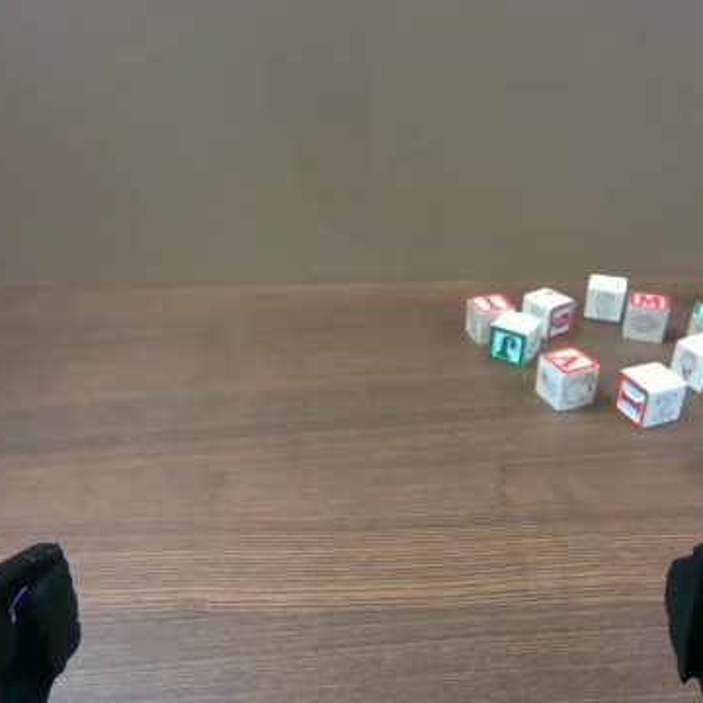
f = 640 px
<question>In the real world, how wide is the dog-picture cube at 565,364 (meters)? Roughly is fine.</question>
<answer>0.04m</answer>
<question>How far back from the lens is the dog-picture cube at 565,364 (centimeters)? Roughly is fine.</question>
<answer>43cm</answer>
